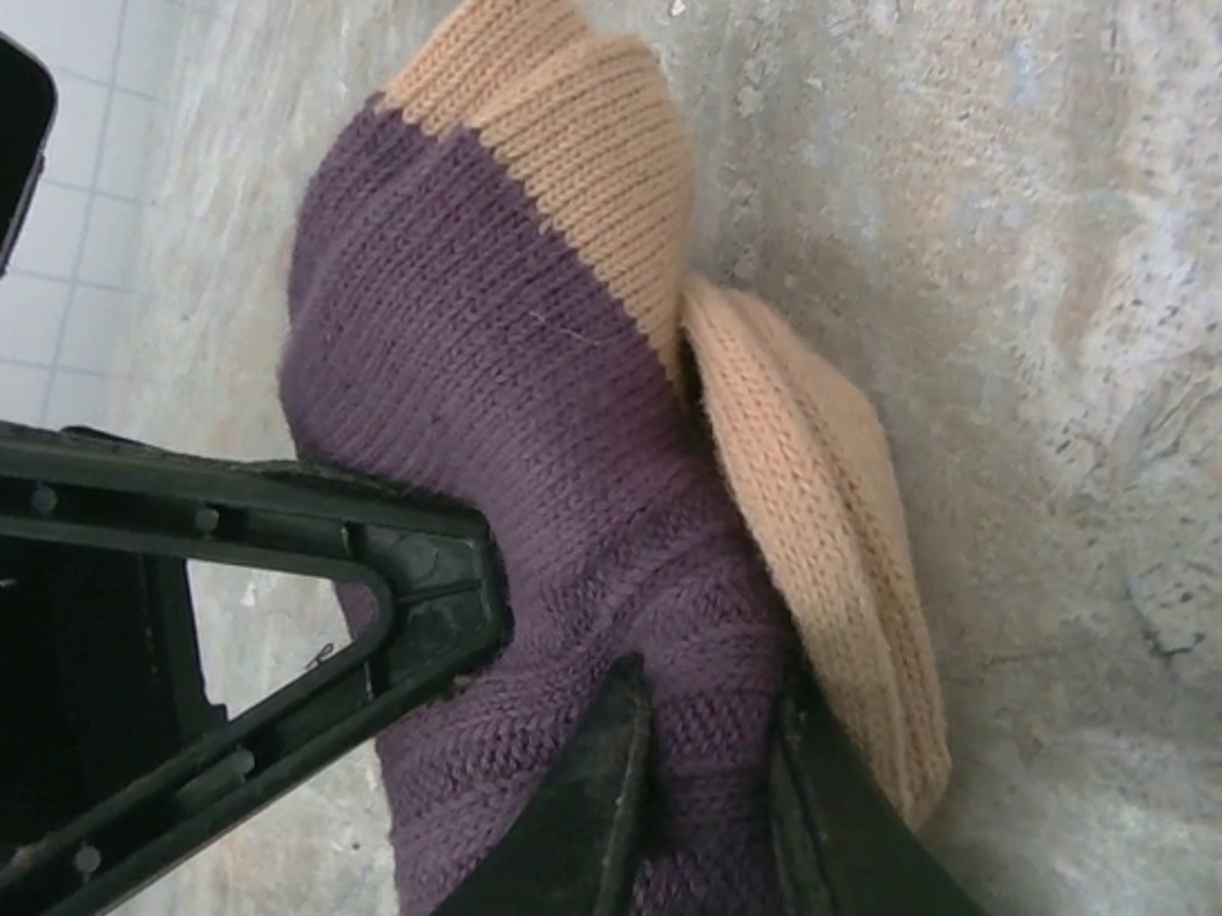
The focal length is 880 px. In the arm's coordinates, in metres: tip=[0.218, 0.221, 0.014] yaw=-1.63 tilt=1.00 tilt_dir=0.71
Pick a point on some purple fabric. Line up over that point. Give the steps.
Purple fabric: at (465, 365)
Where the gripper would land: (802, 693)
Error right in the image ≈ -0.008 m
Error up in the image ≈ 0.036 m
Image right, in the arm's axes = (cos(yaw), sin(yaw)) = (cos(-1.63), sin(-1.63)) = (-0.059, -0.998)
Image up, in the arm's axes = (-sin(yaw), cos(yaw)) = (0.998, -0.059)
Move = error right · image right + error up · image up = -0.008 · (-0.059, -0.998) + 0.036 · (0.998, -0.059) = (0.036, 0.006) m
New position = tip + move = (0.218, 0.221) + (0.036, 0.006) = (0.254, 0.227) m
Distance to move = √(0.036² + 0.006²) = 0.036 m
Lined up already (within 0.02 m)? 0.036 ≥ 0.02, so no
